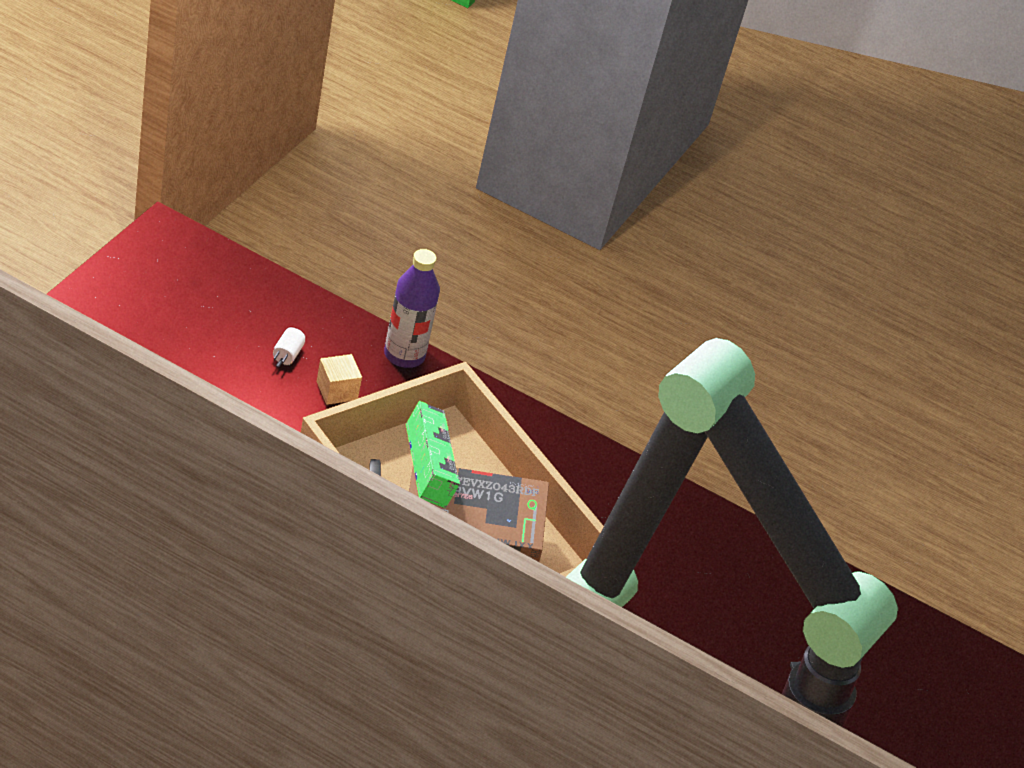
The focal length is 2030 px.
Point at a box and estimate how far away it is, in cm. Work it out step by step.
Position in the image: (432, 455)
Edges: (412, 458), (452, 450)
Span in pixels = √((452 - 412)² + (458 - 450)²) = 41 px
Physical span ≈ 5.3 cm
Distance from the camera = focal length · physical span / span in pixels = 2030 · 5.3 / 41 = 262.4 cm
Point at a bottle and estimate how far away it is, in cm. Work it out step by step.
Position in the image: (413, 312)
Edges: (393, 304), (434, 312)
Span in pixels = √((434 - 393)² + (312 - 304)²) = 42 px
Physical span ≈ 5.8 cm
Distance from the camera = focal length · physical span / span in pixels = 2030 · 5.8 / 42 = 280.3 cm
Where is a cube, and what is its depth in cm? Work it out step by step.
Position in the image: (339, 379)
Edges: (336, 357), (342, 401)
Span in pixels = √((342 - 336)² + (401 - 357)²) = 44 px
Physical span ≈ 6.1 cm
Distance from the camera = focal length · physical span / span in pixels = 2030 · 6.1 / 44 = 281.4 cm
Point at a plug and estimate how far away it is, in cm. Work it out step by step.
Position in the image: (288, 346)
Edges: (276, 366), (298, 331)
Span in pixels = √((298 - 276)² + (366 - 331)²) = 41 px
Physical span ≈ 6.0 cm
Distance from the camera = focal length · physical span / span in pixels = 2030 · 6.0 / 41 = 297.1 cm
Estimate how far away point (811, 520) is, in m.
2.180
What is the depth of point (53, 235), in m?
4.011
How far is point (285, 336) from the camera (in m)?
2.840
